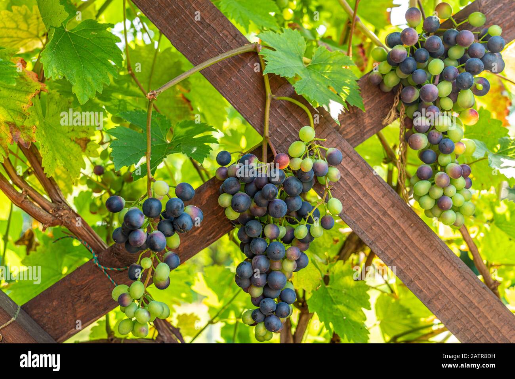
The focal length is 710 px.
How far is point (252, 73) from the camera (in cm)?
68.3
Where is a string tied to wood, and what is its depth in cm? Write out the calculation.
Location: (95, 258)
Edges: (64, 236), (117, 284)
Span in the image = √((117 - 64)² + (284 - 236)²) = 72 px
True span ≈ 6.9 cm
Depth = focal length × true span / span in the image = 710 × 6.9 / 72 = 68.0 cm
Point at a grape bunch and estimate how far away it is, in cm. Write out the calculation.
Location: (277, 222)
Edges: (257, 339), (302, 128)
Span in the image = √((302 - 257)² + (339 - 128)²) = 216 px
True span ≈ 19.5 cm
Depth = focal length × true span / span in the image = 710 × 19.5 / 216 = 64.1 cm
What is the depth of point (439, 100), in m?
0.68
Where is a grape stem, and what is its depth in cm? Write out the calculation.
Location: (299, 105)
Edges: (274, 96), (314, 123)
Span in the image = √((314 - 274)² + (123 - 96)²) = 48 px
True span ≈ 4.6 cm
Depth = focal length × true span / span in the image = 710 × 4.6 / 48 = 68.0 cm
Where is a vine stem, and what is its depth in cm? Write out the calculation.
Location: (204, 66)
Edges: (147, 94), (257, 43)
Span in the image = √((257 - 147)² + (94 - 43)²) = 121 px
True span ≈ 11.1 cm
Depth = focal length × true span / span in the image = 710 × 11.1 / 121 = 65.1 cm
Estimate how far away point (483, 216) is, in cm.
86.4
